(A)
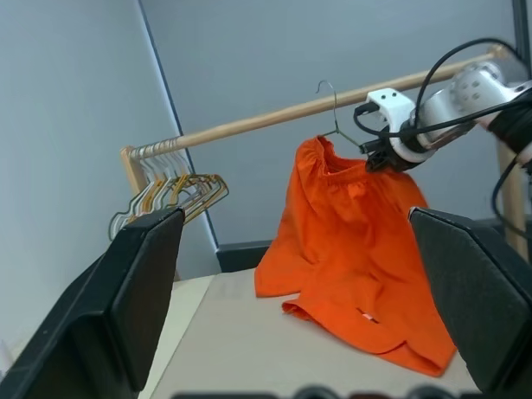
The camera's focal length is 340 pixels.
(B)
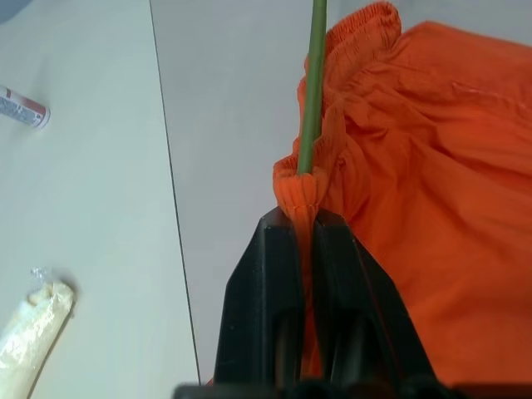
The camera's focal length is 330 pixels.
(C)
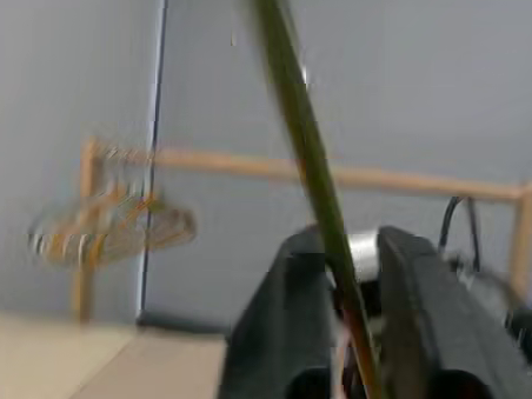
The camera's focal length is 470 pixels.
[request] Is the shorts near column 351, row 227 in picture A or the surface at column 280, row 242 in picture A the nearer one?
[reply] The shorts near column 351, row 227 in picture A.
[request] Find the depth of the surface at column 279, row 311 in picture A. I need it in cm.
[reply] 55.9 centimetres.
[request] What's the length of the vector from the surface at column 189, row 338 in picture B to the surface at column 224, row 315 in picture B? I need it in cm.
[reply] 25.1 centimetres.
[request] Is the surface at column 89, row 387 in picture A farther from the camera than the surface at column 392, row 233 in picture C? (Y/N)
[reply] N.
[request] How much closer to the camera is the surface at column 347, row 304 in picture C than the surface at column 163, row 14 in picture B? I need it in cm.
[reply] 34.8 centimetres.
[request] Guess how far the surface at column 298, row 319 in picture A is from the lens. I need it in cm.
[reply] 52.2 centimetres.
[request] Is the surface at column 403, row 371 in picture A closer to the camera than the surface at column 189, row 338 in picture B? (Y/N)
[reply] N.
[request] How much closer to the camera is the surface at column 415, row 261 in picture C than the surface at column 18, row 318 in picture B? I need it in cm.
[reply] 26.7 centimetres.
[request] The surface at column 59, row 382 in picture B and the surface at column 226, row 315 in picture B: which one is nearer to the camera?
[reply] The surface at column 226, row 315 in picture B.
